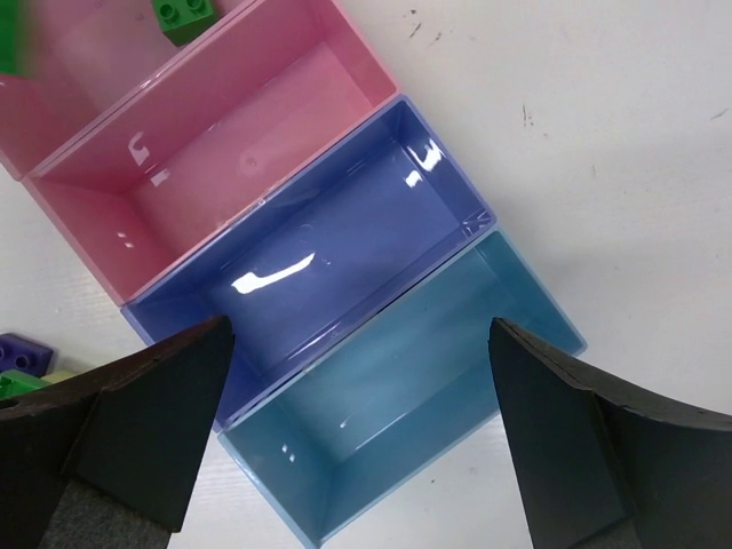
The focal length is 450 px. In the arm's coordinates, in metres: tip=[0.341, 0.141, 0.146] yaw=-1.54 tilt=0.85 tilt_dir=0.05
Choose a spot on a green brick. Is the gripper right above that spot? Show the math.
Green brick: at (184, 20)
Going straight down, the gripper lands at: (368, 308)
Gap right in the picture ≈ -0.106 m
Gap up in the picture ≈ 0.159 m
Picture right, in the arm's axes = (cos(yaw), sin(yaw)) = (cos(-1.54), sin(-1.54)) = (0.031, -1.000)
Picture up, in the arm's axes = (-sin(yaw), cos(yaw)) = (1.000, 0.031)
Move = gap right · picture right + gap up · picture up = -0.106 · (0.031, -1.000) + 0.159 · (1.000, 0.031) = (0.156, 0.111) m
Goal = tip + move = (0.341, 0.141) + (0.156, 0.111) = (0.497, 0.252) m
Length of the move = √(0.156² + 0.111²) = 0.191 m
Lined up (within 0.02 m)? 0.191 ≥ 0.02, so no
